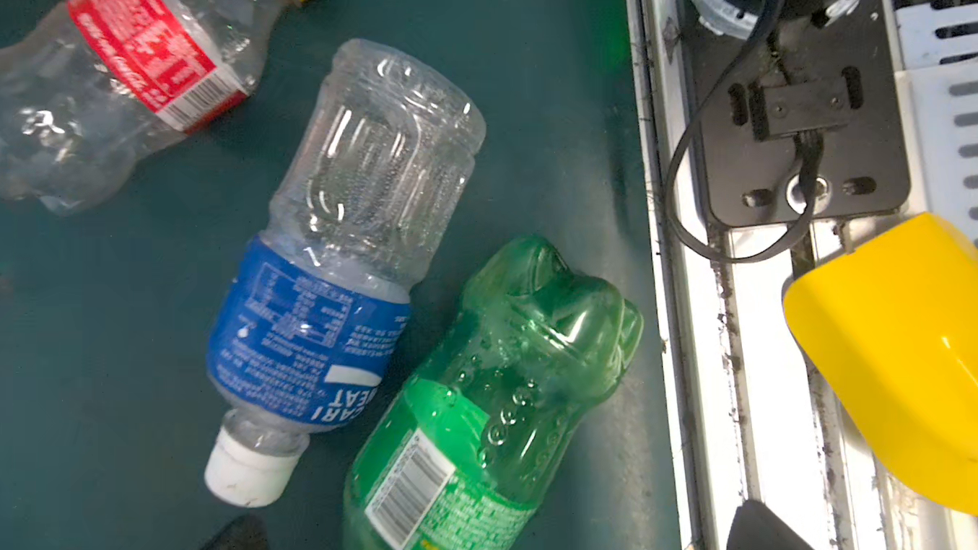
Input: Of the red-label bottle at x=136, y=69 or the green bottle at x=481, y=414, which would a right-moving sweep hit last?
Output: the green bottle
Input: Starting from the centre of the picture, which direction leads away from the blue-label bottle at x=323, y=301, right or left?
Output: right
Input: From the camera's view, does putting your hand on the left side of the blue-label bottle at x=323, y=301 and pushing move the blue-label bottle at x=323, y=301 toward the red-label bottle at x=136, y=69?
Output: no
